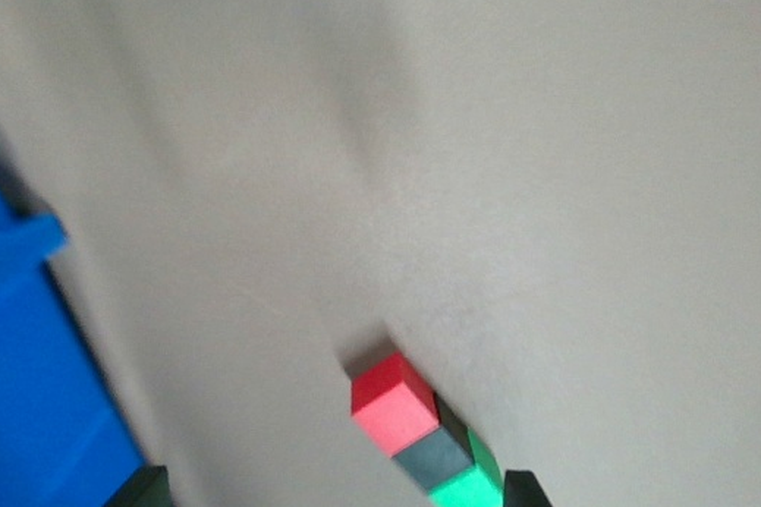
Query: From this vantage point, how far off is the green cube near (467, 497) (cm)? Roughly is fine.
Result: 31 centimetres
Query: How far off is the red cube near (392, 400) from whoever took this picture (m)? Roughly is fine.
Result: 0.29 metres
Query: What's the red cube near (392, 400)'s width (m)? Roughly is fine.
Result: 0.04 metres
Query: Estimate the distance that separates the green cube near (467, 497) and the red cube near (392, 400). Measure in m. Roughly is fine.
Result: 0.07 metres
